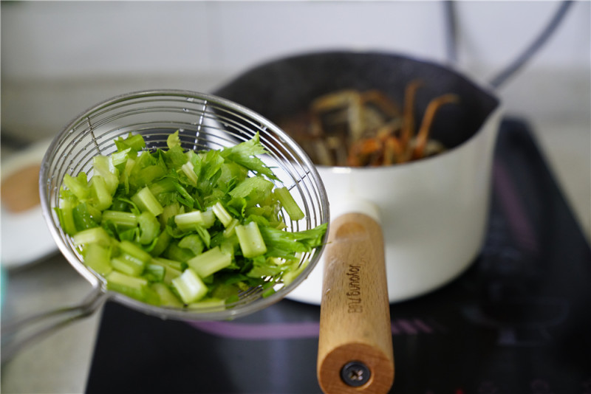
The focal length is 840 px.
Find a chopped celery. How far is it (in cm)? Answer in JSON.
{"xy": [184, 223], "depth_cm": 37.7}
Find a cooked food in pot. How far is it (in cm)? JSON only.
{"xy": [366, 128], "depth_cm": 58.9}
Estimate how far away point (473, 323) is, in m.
0.493
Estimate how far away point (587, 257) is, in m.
0.545
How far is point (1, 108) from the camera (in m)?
0.691
